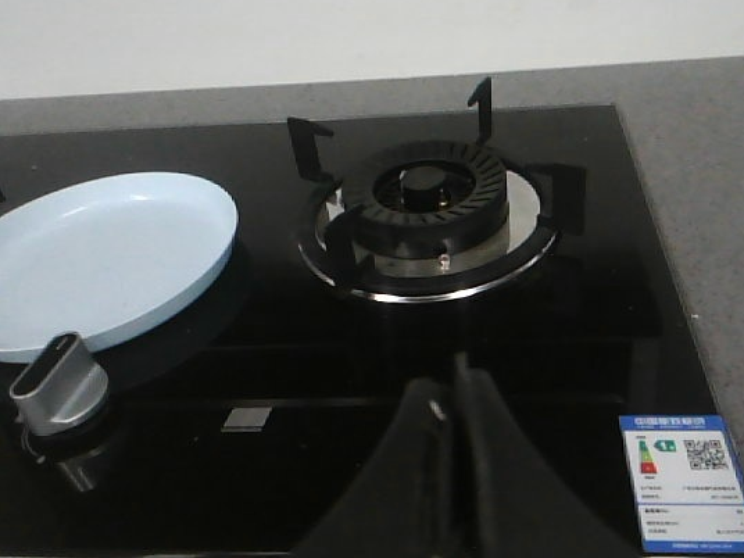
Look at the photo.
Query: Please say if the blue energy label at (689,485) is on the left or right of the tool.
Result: right
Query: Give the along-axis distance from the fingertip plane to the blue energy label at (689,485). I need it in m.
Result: 0.137
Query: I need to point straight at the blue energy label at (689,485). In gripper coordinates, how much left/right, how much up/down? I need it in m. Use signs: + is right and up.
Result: 0.101, -0.125
